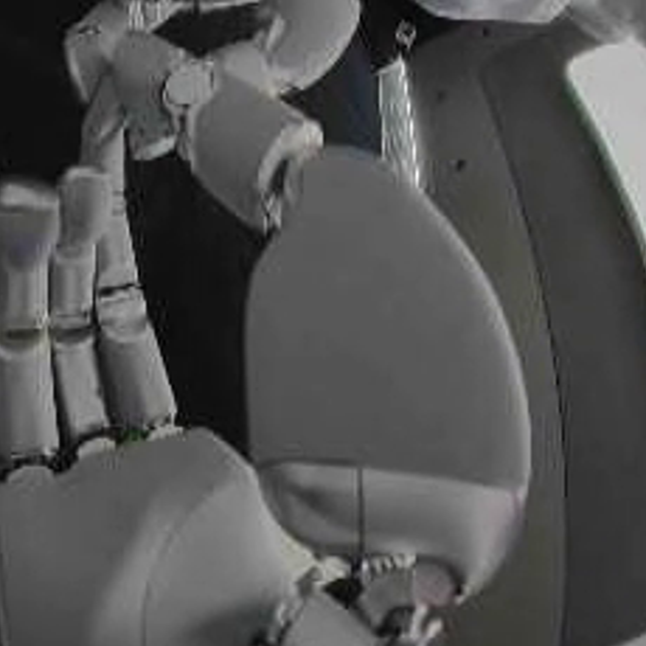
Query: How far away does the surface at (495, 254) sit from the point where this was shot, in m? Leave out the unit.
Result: 1.85
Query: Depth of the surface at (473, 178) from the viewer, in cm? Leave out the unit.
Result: 203
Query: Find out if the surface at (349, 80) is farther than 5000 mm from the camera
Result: No.
